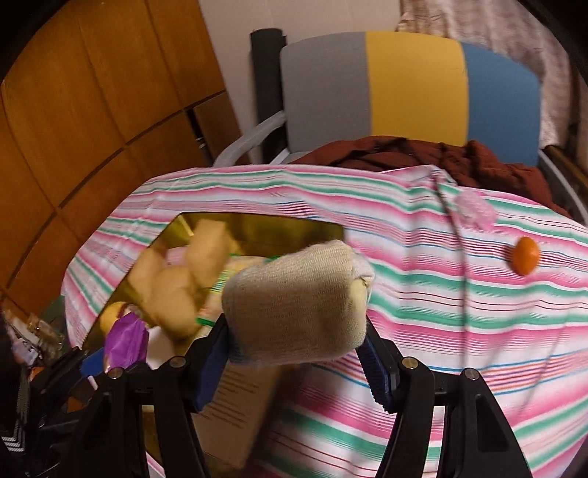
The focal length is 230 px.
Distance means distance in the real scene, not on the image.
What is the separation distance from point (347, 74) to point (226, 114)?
0.82 metres

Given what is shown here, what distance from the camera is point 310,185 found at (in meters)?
0.37

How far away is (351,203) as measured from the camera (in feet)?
1.06

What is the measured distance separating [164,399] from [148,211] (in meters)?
0.57

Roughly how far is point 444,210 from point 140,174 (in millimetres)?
1048

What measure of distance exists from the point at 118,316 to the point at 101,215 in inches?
28.28

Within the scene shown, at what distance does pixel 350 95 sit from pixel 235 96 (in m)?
0.82

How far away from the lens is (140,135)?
702mm

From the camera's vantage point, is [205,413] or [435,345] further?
[435,345]

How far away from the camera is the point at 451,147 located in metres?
0.55

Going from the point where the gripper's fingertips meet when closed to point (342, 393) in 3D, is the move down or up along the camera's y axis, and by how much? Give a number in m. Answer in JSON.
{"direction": "down", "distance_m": 0.079}

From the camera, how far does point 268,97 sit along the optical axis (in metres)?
0.88

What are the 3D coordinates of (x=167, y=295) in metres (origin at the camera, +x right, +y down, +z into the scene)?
(-0.137, 0.041, 0.218)

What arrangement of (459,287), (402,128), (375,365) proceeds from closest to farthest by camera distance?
(375,365), (459,287), (402,128)

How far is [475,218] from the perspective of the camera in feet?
0.78

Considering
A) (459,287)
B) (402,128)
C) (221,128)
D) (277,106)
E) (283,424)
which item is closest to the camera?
(283,424)

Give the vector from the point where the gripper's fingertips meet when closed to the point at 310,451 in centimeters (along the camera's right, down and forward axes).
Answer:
(1.3, 12.2, 0.4)

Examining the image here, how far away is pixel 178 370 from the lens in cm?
6.6

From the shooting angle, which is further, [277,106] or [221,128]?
[221,128]

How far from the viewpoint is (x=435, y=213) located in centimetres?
27.5

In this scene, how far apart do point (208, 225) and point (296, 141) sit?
2.628 ft

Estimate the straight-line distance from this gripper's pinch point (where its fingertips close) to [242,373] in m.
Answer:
0.06

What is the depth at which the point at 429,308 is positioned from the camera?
0.635 ft

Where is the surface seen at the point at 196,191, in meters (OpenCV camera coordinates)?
(-0.223, -0.152, 0.474)

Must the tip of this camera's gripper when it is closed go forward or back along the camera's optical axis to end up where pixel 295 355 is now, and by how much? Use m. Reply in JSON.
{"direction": "back", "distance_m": 0.036}

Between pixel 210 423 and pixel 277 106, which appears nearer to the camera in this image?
pixel 210 423

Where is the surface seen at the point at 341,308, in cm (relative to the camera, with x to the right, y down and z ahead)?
(1.9, 2.1, 8.8)
